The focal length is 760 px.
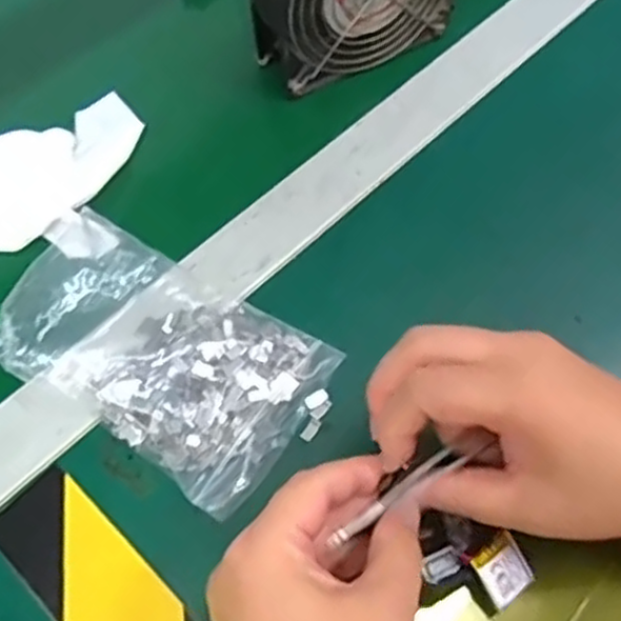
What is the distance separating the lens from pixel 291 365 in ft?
1.193

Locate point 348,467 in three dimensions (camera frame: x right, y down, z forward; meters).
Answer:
(0.015, 0.060, 0.290)

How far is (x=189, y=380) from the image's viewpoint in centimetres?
35.5

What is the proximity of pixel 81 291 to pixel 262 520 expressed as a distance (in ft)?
0.472

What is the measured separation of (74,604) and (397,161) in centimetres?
27.6

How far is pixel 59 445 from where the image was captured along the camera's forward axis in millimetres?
348

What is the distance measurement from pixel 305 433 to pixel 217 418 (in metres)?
0.041

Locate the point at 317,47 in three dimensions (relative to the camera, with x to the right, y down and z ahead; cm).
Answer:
(0.4, -15.4, 44.5)

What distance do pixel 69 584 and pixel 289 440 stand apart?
10.8 cm

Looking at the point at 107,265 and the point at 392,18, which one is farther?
the point at 392,18

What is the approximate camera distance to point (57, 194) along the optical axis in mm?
426

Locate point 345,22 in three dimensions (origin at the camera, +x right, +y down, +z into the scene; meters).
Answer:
(0.021, -0.168, 0.442)

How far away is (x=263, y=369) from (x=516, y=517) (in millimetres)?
138

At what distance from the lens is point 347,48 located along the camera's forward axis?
17.99 inches

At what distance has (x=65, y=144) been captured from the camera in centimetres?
43.4

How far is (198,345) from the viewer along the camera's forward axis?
1.186 feet

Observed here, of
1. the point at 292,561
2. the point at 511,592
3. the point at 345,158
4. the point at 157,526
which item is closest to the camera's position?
the point at 292,561

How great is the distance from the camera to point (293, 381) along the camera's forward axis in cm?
36.1

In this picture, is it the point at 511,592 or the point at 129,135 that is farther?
the point at 129,135

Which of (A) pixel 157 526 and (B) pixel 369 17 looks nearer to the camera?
(A) pixel 157 526

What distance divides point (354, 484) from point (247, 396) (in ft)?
0.280

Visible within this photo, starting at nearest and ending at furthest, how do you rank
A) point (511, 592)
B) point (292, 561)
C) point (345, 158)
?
point (292, 561) → point (511, 592) → point (345, 158)

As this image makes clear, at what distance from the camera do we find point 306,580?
249mm
